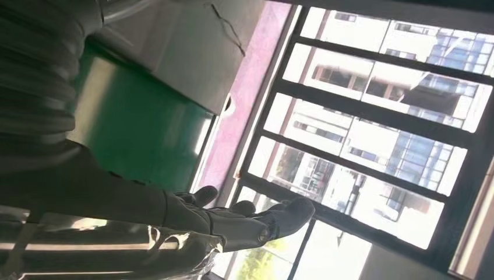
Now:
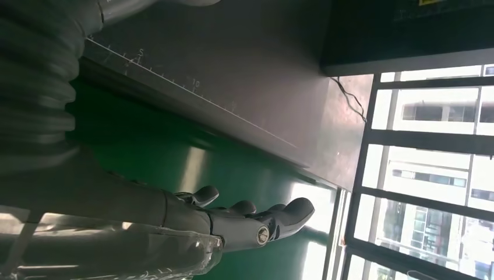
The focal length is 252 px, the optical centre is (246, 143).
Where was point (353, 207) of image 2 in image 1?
[252, 146]
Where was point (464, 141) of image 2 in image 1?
[352, 105]
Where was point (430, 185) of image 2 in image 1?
[319, 137]
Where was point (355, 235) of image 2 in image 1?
[249, 171]
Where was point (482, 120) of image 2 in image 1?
[368, 90]
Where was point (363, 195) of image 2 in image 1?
[263, 137]
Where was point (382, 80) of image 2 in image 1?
[303, 34]
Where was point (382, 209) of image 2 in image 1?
[279, 152]
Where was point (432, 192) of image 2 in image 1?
[319, 142]
